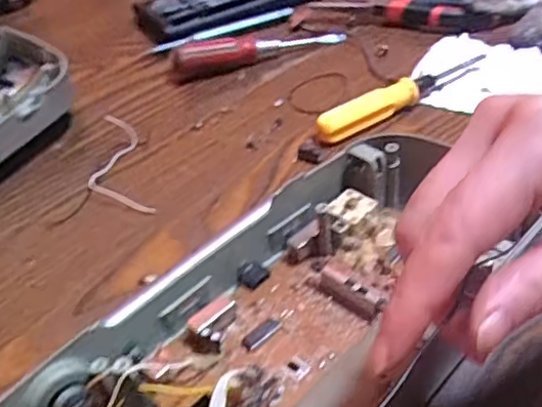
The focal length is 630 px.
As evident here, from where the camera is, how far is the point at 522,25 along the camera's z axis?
0.52m

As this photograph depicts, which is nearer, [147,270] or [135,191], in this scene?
[147,270]

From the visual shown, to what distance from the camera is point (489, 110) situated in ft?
0.58

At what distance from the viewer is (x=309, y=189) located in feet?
1.12

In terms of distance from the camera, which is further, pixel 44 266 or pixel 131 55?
pixel 131 55

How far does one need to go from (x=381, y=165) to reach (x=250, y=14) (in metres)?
0.27

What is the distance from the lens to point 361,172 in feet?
1.16

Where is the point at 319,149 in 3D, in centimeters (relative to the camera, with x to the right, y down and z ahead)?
(3.5, -3.6, 44.0)

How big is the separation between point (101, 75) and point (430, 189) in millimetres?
400

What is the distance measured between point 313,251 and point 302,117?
0.16 metres

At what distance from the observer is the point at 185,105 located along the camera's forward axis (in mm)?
491

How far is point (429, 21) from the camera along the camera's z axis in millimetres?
551

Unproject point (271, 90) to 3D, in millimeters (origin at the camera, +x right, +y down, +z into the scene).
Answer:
(3, -82, 491)

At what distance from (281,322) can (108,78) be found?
294 mm

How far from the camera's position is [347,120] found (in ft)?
1.44

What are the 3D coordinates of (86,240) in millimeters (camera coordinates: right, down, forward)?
(-105, 24, 391)

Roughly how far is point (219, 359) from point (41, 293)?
12.5 centimetres

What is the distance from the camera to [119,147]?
456 millimetres

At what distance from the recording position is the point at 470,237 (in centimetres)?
15.3

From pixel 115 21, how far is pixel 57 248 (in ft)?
0.92

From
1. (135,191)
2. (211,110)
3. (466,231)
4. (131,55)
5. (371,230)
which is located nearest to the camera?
(466,231)

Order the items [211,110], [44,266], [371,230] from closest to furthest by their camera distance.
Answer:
[371,230]
[44,266]
[211,110]

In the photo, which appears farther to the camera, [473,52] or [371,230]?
[473,52]
